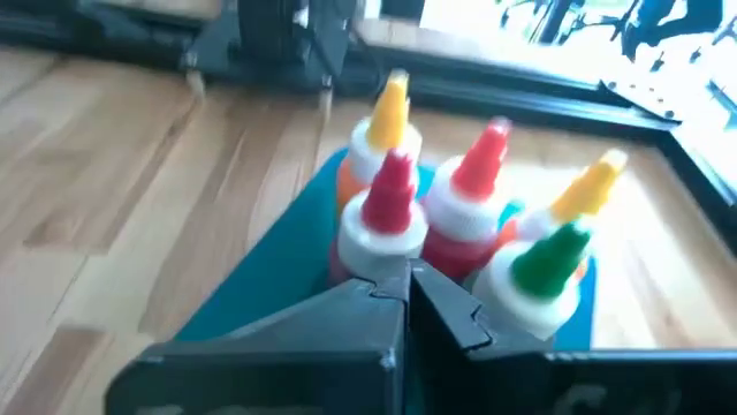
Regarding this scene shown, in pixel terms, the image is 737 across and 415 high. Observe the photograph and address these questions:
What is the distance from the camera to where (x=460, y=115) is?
0.34 metres

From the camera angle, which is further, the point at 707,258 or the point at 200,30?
the point at 200,30

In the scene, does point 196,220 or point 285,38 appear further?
point 285,38

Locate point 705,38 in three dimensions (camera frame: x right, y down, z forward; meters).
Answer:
(2.271, -1.176, 2.551)

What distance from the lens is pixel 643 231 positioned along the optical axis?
273 mm

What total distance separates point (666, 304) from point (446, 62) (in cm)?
26.8

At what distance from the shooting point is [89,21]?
0.960ft

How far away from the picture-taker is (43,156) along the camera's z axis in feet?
0.78

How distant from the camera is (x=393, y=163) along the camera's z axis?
0.11 m

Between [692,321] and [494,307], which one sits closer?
[494,307]

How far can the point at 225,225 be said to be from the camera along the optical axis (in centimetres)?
22.4

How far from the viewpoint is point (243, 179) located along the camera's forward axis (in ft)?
0.82

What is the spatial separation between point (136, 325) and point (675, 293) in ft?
1.04

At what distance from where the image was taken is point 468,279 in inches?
5.18

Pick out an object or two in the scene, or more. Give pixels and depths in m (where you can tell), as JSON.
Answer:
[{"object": "red-capped bottle", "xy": [386, 213], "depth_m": 0.112}, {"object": "teal bin", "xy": [278, 265]}]

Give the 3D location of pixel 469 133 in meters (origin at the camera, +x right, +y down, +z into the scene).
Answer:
(0.081, -0.066, 0.322)

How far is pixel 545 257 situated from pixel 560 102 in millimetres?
308

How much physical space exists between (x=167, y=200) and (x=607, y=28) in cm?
325.6
